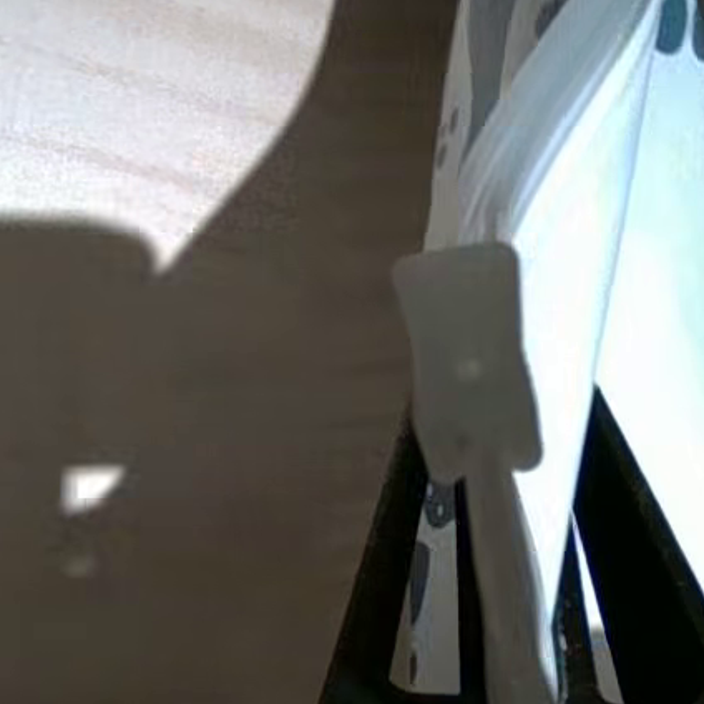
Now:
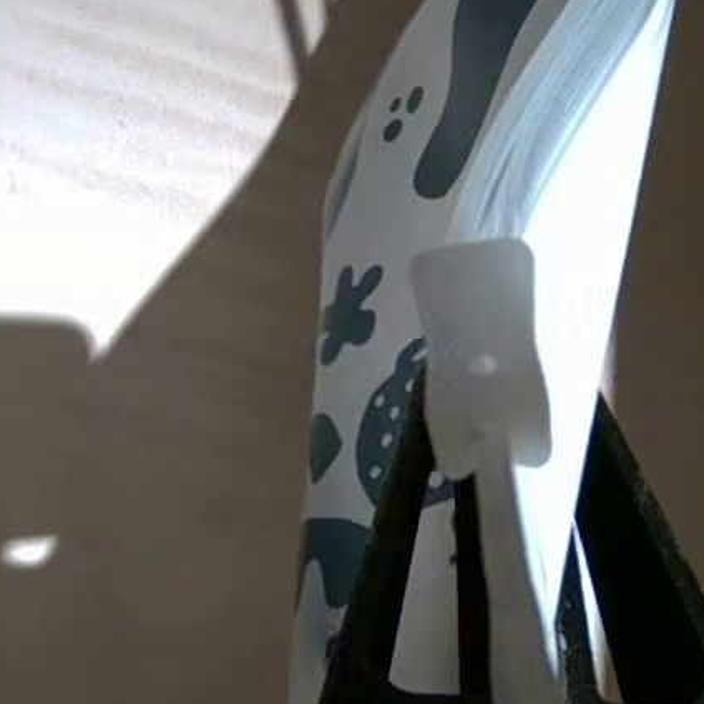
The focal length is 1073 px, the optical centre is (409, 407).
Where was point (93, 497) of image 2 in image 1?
[45, 343]
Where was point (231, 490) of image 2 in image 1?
[204, 338]
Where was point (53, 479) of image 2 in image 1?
out of view
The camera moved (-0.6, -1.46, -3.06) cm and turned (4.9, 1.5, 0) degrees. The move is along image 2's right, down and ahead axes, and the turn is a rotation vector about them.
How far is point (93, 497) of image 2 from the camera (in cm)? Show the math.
Same point in image 1: (45, 343)
Lens distortion: small
With the camera's turn undone = (45, 343) rotated by (-4.9, -1.5, 0) degrees = (14, 435)
Parallax in x = 14 - 93 = -79 px
Pixels from centre = 14 - 409 = -395 px
Depth = (focal length * move right - pixels from centre * move ahead) / parallax = (1073 * (-0.6) - (-395) * (-3.06)) / (-79) = (-643.8 - 1208.7) / (-79) = -1852.5 / (-79) = 23.4 cm
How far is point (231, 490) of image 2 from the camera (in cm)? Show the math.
Same point in image 1: (204, 338)
Lens distortion: small
With the camera's turn undone = (204, 338) rotated by (-4.9, -1.5, 0) degrees = (175, 430)
Parallax in y = 430 - 490 = -60 px
Pixels from centre = 430 - 407 = 23 px
Depth = (focal length * move down - pixels from centre * move ahead) / parallax = (1073 * (-1.46) - 23 * (-3.06)) / (-60) = (-1566.58 - (-70.38)) / (-60) = -1496.2 / (-60) = 24.9 cm
